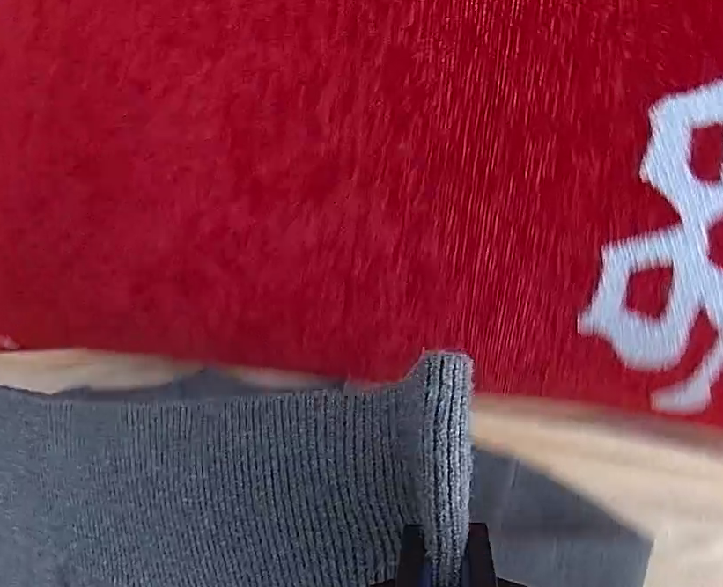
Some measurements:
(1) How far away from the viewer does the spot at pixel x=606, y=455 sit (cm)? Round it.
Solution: Maybe 29 cm.
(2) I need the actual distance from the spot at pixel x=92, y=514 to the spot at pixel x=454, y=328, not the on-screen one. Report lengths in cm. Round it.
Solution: Somewhere around 20 cm.
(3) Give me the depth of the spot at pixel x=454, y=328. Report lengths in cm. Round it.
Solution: 29 cm, roughly.
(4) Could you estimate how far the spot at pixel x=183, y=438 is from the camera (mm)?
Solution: About 166 mm from the camera.
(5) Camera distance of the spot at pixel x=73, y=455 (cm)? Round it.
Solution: Looks like 18 cm.
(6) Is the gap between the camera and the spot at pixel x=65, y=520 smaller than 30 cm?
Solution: Yes.
